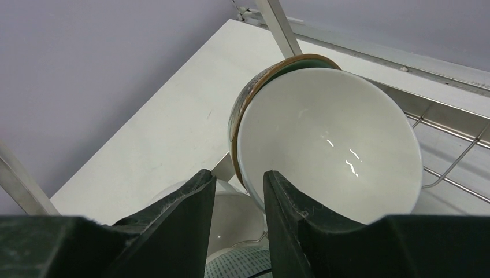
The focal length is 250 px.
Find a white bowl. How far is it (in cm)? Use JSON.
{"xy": [325, 131], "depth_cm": 18.2}
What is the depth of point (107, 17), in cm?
46.8
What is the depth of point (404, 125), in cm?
16.0
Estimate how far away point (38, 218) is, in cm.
3.3
